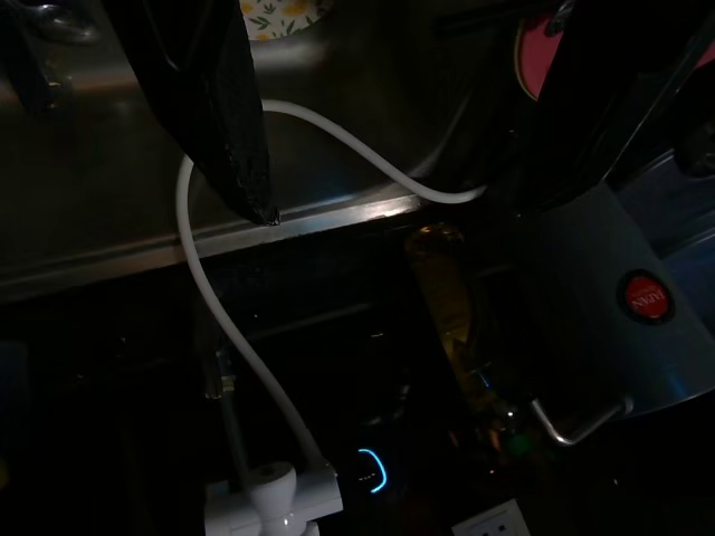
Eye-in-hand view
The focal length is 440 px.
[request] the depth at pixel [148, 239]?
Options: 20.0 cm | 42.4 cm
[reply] 42.4 cm
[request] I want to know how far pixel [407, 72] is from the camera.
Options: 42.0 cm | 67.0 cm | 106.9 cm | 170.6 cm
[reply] 42.0 cm
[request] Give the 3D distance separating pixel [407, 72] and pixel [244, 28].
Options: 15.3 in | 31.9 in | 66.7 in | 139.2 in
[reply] 15.3 in
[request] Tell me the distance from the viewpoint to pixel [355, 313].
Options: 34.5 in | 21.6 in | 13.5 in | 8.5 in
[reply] 21.6 in
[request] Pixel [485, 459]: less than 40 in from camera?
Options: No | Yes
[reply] Yes
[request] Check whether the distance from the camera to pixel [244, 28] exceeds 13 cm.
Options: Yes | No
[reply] No
